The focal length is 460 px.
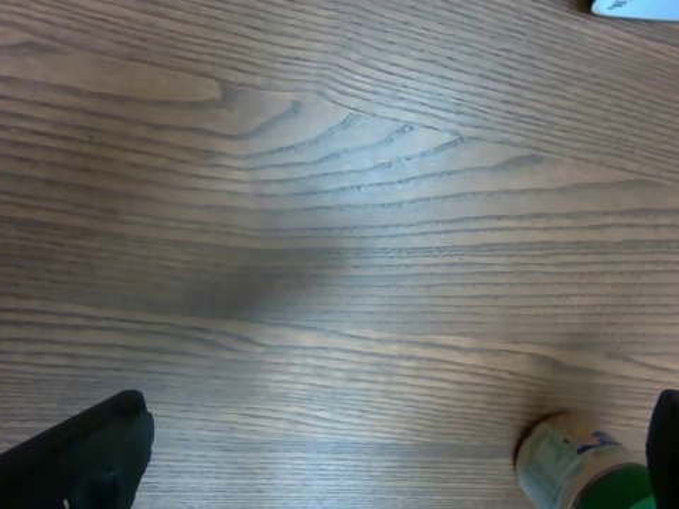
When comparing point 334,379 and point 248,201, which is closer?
point 248,201

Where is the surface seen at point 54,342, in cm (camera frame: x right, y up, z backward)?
(-14.4, -4.5, -24.4)

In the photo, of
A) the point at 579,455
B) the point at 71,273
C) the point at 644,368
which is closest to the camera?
the point at 71,273

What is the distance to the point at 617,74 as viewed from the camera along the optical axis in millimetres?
267

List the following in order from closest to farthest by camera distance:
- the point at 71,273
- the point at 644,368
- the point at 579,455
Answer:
the point at 71,273, the point at 579,455, the point at 644,368

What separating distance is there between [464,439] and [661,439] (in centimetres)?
22.8

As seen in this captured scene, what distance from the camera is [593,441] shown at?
267 mm

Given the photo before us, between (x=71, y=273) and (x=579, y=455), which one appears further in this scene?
(x=579, y=455)

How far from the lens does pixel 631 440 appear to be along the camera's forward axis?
1.049 ft

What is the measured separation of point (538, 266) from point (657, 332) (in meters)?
0.113

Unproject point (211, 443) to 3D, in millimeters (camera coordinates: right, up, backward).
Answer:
(-72, -108, -268)

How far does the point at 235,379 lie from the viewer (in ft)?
0.862

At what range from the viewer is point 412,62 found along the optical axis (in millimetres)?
247

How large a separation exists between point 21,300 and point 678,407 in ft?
0.886

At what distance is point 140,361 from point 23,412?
0.062 m

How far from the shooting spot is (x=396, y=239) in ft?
0.864

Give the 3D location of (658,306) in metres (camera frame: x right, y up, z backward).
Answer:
(0.223, -0.036, -0.303)

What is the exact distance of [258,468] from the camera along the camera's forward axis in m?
0.275

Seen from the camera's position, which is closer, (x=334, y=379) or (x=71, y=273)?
(x=71, y=273)

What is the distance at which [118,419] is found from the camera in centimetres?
8.6

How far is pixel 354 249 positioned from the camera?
0.260 meters

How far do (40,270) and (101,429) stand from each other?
0.190 metres

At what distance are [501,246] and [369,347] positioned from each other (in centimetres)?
10.1
